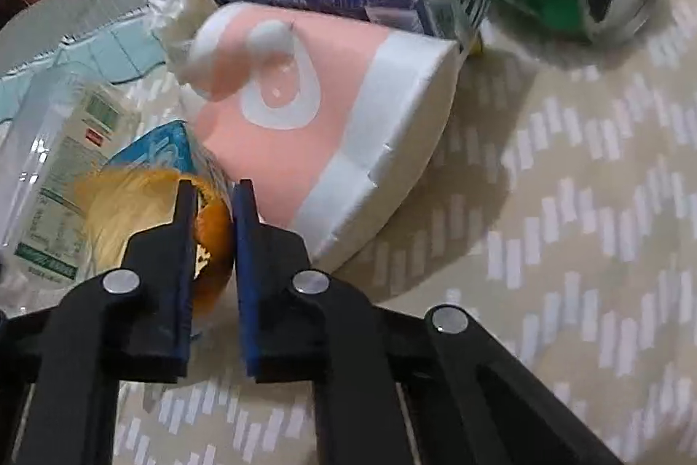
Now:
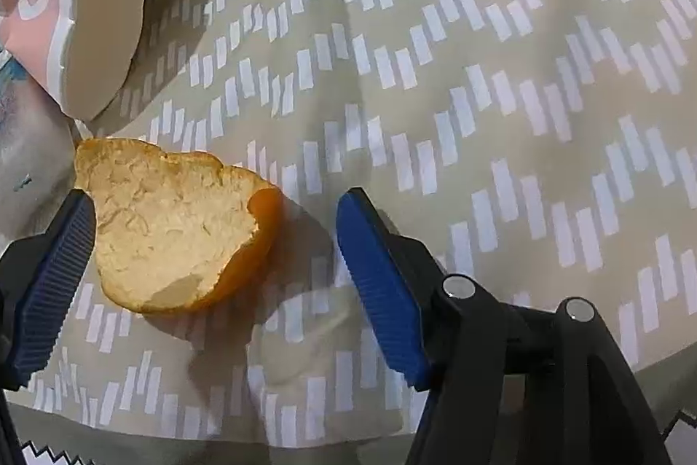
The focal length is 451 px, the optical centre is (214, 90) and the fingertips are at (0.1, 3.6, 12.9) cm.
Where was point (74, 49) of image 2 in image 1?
[360, 218]
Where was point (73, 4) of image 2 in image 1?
[383, 160]
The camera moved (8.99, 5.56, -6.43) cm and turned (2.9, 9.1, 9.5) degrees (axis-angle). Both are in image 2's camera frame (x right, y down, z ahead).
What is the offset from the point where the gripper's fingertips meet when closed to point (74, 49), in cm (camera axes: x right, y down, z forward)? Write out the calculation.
Match in image 1: (360, 218)
Lens distortion: small
Without the rotation = (360, 218) rotated by (-2.9, -9.1, -9.5) degrees = (306, 218)
Shift in x = 306 - 74 = 232 px
Pixels from centre = 306 - 214 = 92 px
Depth = (focal length · move right - pixels from centre · move ahead) / shift = (451 · 8.99 - 92 · (-6.43)) / 232 = (4054.49 - (-591.56)) / 232 = 4646.05 / 232 = 20.0 cm
Right of the camera ≈ -6.4 cm
Down from the camera ≈ -1.9 cm
Offset = (right, down, depth) - fingertips = (-6.4, -1.9, 20.0) - (0.1, 3.6, 12.9) = (-6.5, -5.5, 7.1) cm
Would the fingertips close on that exact spot? no
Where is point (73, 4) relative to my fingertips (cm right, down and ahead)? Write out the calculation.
Match in image 1: (383, 160)
Lens distortion: small
Without the rotation = (383, 160) rotated by (-2.9, -9.1, -9.5) degrees = (317, 158)
Shift in x = 317 - 73 = 244 px
Pixels from centre = 317 - 214 = 103 px
Depth = (focal length · move right - pixels from centre · move ahead) / shift = (451 · 8.99 - 103 · (-6.43)) / 244 = (4054.49 - (-662.29)) / 244 = 4716.78 / 244 = 19.3 cm
Right of the camera ≈ -6.3 cm
Down from the camera ≈ -3.9 cm
Offset = (right, down, depth) - fingertips = (-6.3, -3.9, 19.3) - (0.1, 3.6, 12.9) = (-6.4, -7.5, 6.4) cm
Would the fingertips close on that exact spot? no
